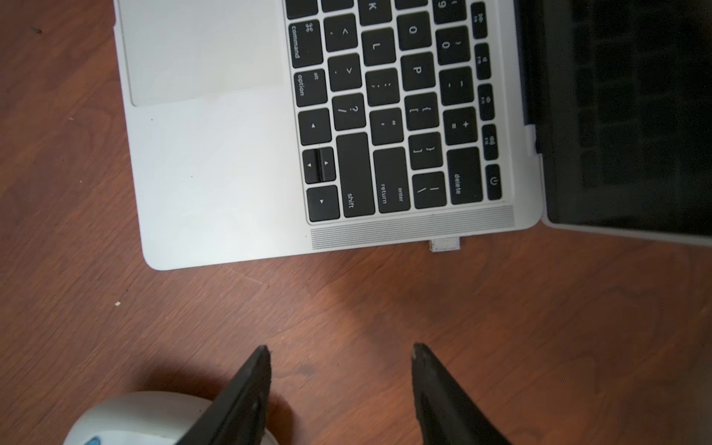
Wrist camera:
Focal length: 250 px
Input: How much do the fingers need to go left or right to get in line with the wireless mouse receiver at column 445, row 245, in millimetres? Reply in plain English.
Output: The sideways correction needed to align the end effector with the wireless mouse receiver at column 445, row 245 is 54 mm to the right.
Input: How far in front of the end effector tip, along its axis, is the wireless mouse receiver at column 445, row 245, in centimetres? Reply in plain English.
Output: Only counting the approach direction, the wireless mouse receiver at column 445, row 245 is forward of the fingertip plane by 5.5 cm.
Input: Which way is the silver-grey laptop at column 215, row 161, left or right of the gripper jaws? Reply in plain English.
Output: The silver-grey laptop at column 215, row 161 is positioned to the gripper's left.
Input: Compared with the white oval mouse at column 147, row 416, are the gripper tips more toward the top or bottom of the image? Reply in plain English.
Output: The gripper tips are nearer the top of the image than the white oval mouse at column 147, row 416.
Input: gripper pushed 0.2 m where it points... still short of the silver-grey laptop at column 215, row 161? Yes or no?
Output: no
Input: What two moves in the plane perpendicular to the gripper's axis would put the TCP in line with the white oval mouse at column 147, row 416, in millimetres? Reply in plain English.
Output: The in-plane displacement from the gripper axis to the white oval mouse at column 147, row 416 amounts to 99 mm to the left and 50 mm down.
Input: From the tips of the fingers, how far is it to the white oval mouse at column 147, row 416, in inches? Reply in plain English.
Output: The white oval mouse at column 147, row 416 is located 4.4 in from the end effector's fingertips.
